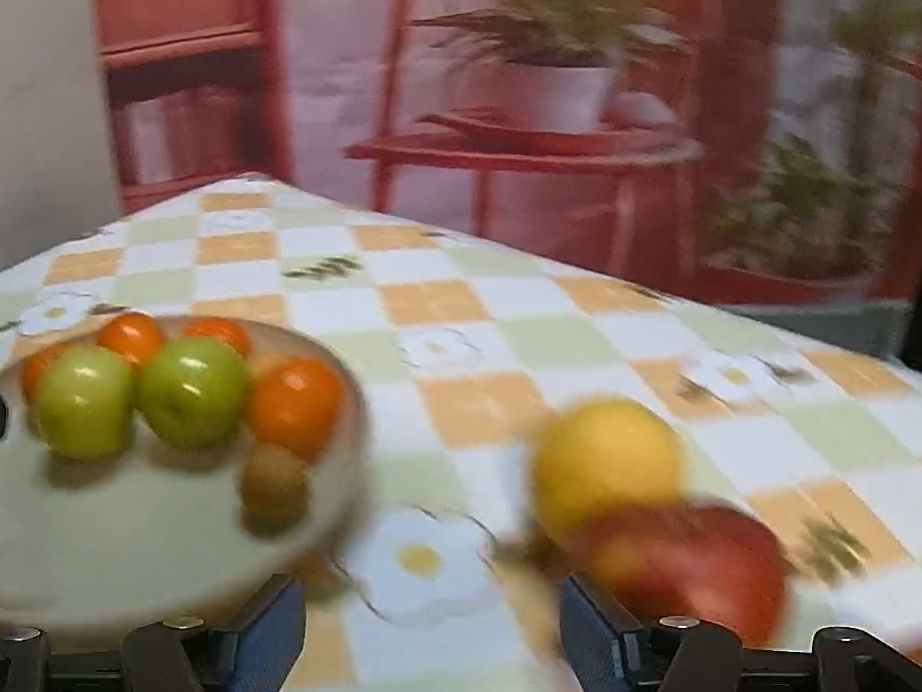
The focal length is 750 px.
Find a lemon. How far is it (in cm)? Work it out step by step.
Pixel: (609, 452)
Opposite edges: (531, 488), (676, 433)
Size in the image = √((676 − 531)² + (488 − 433)²) = 155 px
Physical size ≈ 5.2 cm
Depth = focal length × physical size / size in the image = 750 × 5.2 / 155 = 25.2 cm
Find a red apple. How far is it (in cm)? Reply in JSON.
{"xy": [670, 560], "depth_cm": 18.0}
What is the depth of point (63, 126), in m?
0.995
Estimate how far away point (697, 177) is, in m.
0.927
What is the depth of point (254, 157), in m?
0.807
